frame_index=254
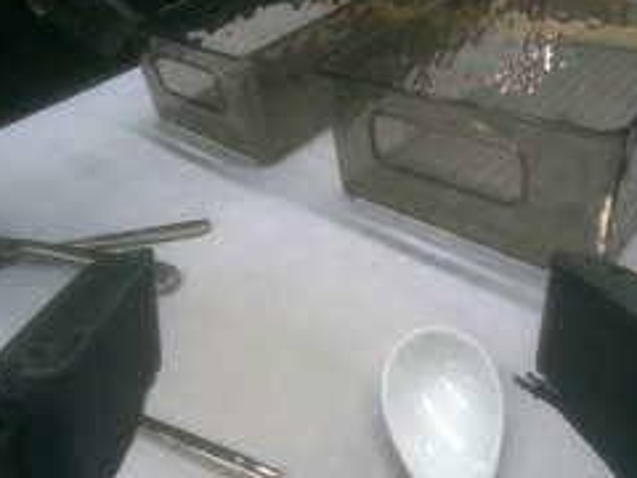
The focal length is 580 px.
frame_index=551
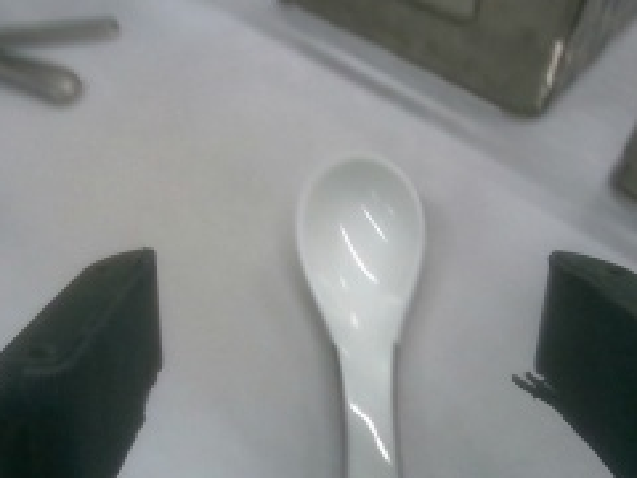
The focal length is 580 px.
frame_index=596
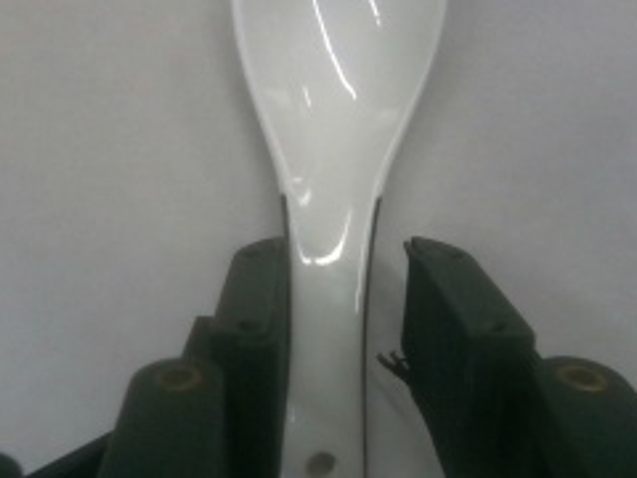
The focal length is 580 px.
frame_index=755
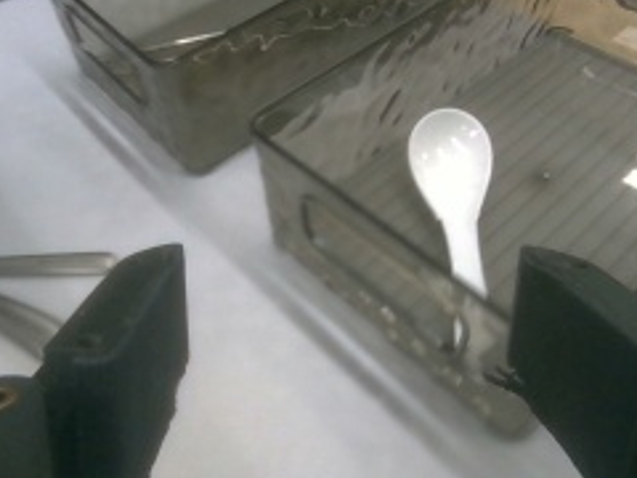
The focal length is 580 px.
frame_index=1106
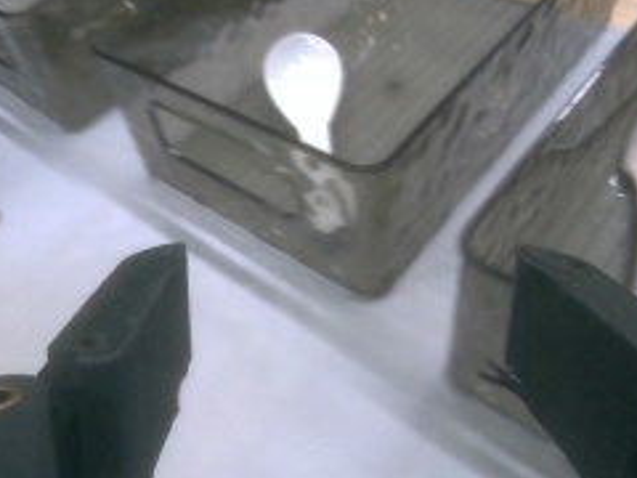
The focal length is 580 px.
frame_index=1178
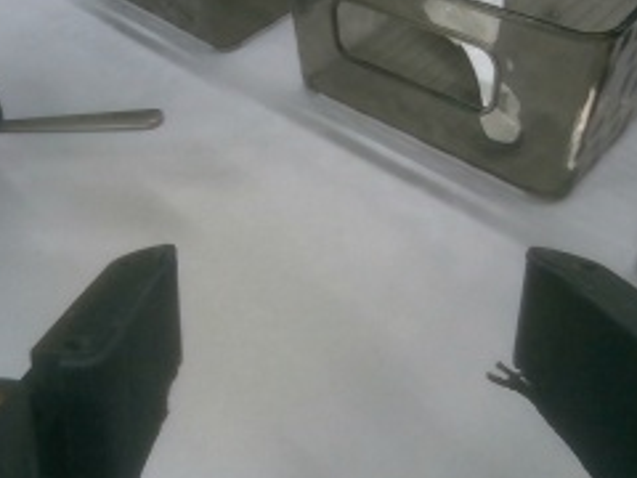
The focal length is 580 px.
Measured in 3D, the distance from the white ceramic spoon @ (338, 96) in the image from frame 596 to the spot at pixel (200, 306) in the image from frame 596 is 5.3 centimeters.
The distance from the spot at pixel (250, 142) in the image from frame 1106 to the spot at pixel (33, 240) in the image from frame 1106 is 14.2 centimeters.
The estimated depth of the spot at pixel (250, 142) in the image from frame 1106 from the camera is 21.1 centimeters.
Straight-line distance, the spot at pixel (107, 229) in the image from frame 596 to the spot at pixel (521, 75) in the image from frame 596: 9.6 centimeters.
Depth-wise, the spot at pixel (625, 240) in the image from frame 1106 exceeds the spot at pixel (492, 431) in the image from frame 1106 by 4.5 centimeters.
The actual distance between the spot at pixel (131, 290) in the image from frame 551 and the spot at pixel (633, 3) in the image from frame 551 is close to 25.7 centimeters.
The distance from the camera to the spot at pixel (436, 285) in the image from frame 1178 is 22.2 centimeters.
